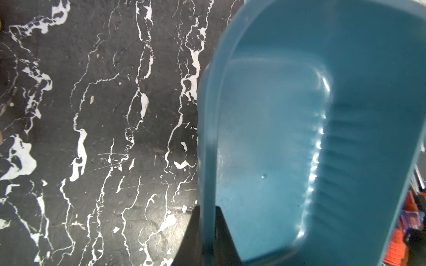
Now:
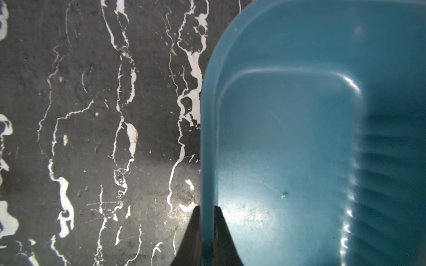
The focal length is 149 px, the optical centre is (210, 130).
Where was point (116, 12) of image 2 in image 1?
[145, 18]
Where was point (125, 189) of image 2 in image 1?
[132, 144]
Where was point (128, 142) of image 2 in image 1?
[140, 107]
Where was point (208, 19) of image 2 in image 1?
[206, 31]
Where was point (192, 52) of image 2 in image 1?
[194, 50]
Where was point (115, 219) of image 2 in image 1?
[120, 169]
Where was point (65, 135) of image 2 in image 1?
[92, 96]
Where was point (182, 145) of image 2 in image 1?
[181, 114]
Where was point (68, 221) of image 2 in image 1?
[80, 167]
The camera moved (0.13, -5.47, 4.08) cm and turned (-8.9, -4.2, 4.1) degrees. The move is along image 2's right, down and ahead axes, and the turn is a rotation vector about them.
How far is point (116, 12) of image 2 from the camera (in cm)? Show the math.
In image 1: (145, 18)
Lens distortion: small, but non-square pixels can throw off triangulation
Depth by eye ≈ 11.6 cm
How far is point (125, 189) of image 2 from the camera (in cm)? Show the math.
In image 1: (132, 144)
Lens distortion: small
Corrected for the turn = (132, 144) rotated by (8.9, 4.2, -4.1) degrees = (146, 126)
Disparity in y = 126 - 189 = -63 px
Pixels from centre = 126 - 130 = -4 px
Depth = (focal length * move down - pixels from centre * move ahead) / disparity = (149 * (-5.47) - (-4) * 4.08) / (-63) = (-815.03 - (-16.32)) / (-63) = -798.71 / (-63) = 12.7 cm
